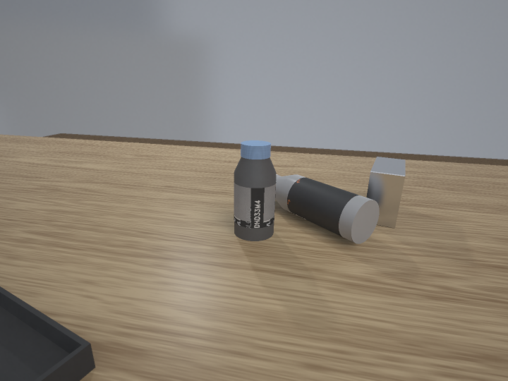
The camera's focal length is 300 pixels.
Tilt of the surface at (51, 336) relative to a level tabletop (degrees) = 89
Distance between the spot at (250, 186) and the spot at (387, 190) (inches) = 6
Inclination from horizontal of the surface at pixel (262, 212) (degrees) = 90
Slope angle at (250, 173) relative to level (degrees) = 66
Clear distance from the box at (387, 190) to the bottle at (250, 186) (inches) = 4
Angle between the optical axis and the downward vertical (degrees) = 70
